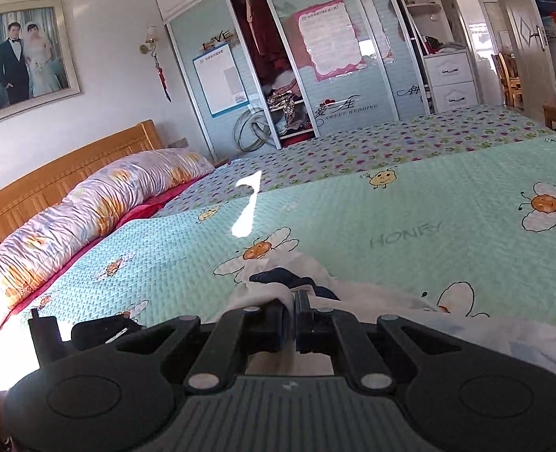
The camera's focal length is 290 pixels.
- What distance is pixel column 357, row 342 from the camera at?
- The depth is 7.3 cm.
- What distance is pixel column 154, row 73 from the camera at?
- The depth is 213.4 cm.
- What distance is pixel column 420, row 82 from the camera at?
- The depth is 186.9 cm.
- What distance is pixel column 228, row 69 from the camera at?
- The depth is 231.3 cm.
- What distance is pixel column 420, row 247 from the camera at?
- The depth is 40.7 cm.
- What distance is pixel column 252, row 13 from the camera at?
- The depth is 203.2 cm.
